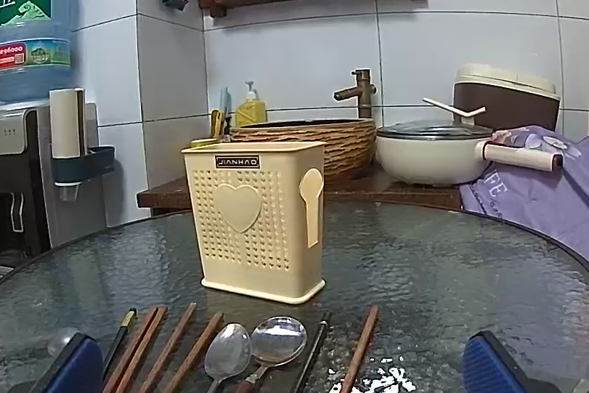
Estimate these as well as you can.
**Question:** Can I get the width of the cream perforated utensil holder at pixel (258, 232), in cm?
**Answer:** 13.8 cm

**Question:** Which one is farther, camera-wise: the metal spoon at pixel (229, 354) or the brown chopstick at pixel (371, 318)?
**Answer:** The brown chopstick

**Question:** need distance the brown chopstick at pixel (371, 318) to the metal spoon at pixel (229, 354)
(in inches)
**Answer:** 5.3 in

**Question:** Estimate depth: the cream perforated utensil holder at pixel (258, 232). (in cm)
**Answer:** 44.5 cm

